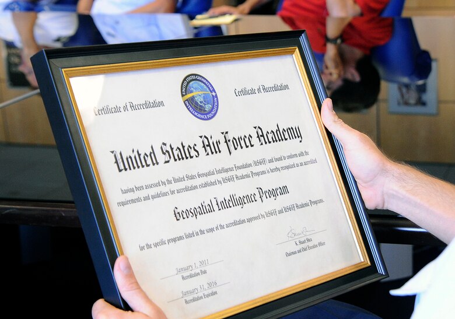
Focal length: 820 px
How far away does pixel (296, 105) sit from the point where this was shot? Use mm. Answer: 1955mm.
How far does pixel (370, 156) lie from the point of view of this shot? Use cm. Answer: I'd say 200.0cm.
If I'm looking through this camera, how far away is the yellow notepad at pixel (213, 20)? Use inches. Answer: I'd estimate 140.9in.
